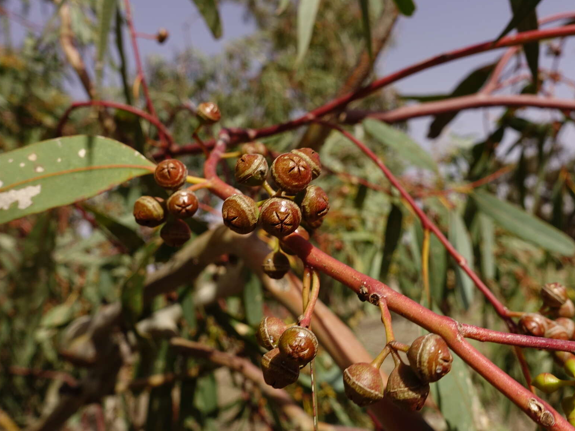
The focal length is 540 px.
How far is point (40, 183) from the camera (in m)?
0.122
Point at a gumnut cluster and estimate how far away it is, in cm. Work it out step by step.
Location: (401, 375)
Opposite edges: (346, 395), (452, 356)
Span in pixels = sqrt((452 - 346)^2 + (395 - 356)^2) = 113 px
True span ≈ 1.6 cm
Depth = focal length * true span / span in pixels = 540 * 1.6 / 113 = 7.6 cm
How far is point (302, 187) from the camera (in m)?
0.093
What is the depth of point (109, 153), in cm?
12.8
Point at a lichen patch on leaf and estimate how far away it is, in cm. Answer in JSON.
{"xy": [12, 198], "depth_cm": 11.8}
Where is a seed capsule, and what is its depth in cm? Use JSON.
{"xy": [429, 357], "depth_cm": 7.5}
